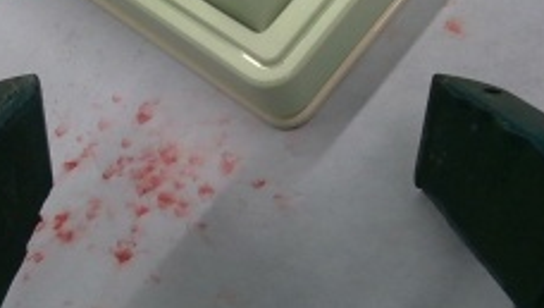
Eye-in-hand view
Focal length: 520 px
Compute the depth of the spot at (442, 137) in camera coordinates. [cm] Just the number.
11.1

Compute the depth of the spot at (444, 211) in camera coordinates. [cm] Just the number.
11.3

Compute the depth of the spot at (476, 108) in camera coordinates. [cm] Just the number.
9.9

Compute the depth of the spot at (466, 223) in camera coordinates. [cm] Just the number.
10.5

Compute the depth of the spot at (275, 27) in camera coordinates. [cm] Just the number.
14.4

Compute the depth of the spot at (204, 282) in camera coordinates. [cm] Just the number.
14.9

